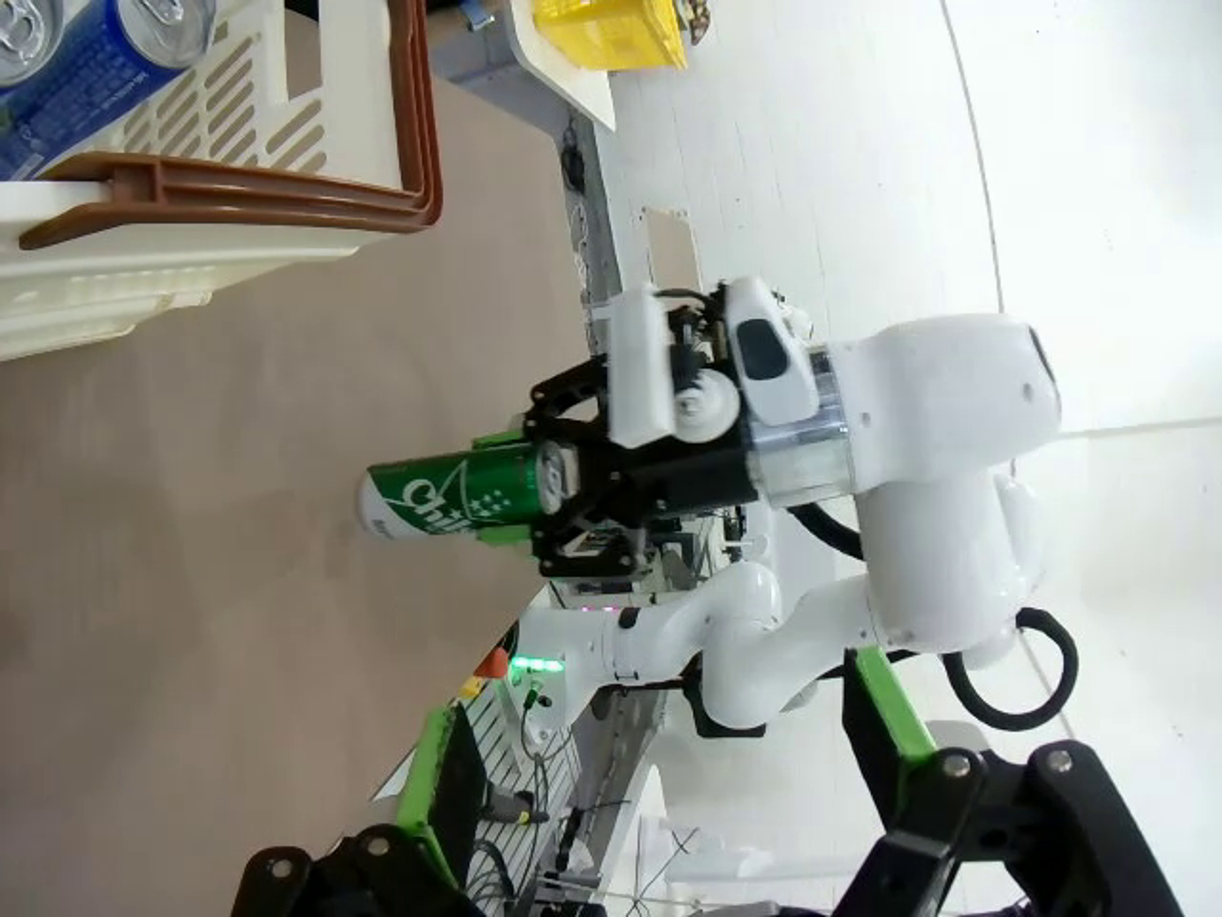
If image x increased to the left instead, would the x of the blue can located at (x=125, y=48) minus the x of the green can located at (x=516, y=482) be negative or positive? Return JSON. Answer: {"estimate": "positive"}
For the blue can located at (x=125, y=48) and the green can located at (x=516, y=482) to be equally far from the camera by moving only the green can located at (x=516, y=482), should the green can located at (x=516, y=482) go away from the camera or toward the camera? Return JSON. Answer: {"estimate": "toward the camera"}
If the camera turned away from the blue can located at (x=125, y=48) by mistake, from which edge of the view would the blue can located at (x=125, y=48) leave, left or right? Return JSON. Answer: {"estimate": "left"}
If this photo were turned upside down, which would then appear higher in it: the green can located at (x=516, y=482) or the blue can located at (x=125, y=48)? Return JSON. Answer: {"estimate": "the green can"}
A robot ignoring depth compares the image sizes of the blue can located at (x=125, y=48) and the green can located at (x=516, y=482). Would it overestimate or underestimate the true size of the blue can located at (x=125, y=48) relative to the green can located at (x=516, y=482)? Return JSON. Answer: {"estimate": "overestimate"}
